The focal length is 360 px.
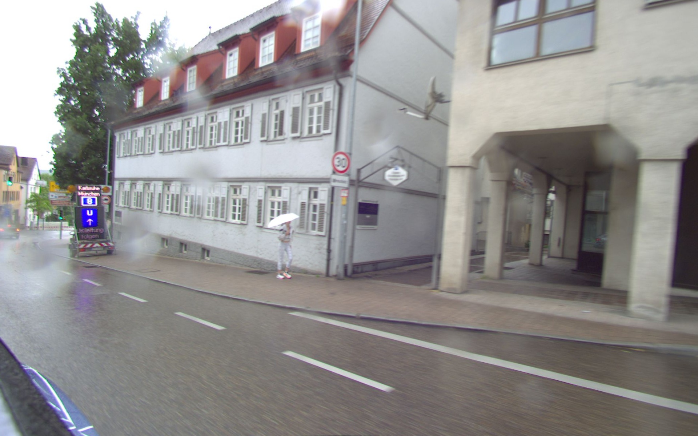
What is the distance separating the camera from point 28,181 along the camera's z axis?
72231 mm

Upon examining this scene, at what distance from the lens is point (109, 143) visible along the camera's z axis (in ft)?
85.1

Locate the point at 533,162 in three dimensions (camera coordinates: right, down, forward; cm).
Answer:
(621, -172, 1183)

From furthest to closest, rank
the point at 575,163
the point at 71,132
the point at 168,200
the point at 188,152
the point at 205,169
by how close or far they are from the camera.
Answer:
the point at 71,132 > the point at 168,200 > the point at 188,152 > the point at 205,169 > the point at 575,163

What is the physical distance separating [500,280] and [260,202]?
26.3 ft

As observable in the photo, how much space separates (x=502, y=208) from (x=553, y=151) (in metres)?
1.92

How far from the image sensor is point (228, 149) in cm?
1399

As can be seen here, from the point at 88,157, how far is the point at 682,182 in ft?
102

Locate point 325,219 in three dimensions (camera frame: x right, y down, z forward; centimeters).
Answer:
(-51, 8, 1052)

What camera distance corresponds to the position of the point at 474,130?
787 cm

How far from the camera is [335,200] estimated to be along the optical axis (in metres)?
10.3

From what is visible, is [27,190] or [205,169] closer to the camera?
[205,169]

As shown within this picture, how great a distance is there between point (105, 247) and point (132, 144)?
19.9 feet

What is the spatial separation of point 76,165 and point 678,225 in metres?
31.5

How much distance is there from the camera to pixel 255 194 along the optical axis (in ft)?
42.4

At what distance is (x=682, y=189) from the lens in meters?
5.74

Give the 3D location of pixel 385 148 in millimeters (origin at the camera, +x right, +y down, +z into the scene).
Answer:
(1323, -2105, 11568)

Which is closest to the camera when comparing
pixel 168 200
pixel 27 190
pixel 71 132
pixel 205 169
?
pixel 205 169

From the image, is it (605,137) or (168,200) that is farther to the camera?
(168,200)

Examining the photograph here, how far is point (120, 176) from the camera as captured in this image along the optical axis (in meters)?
21.9

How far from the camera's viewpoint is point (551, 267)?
13973 millimetres

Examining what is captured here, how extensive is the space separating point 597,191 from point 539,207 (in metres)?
2.15

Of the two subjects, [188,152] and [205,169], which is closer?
[205,169]
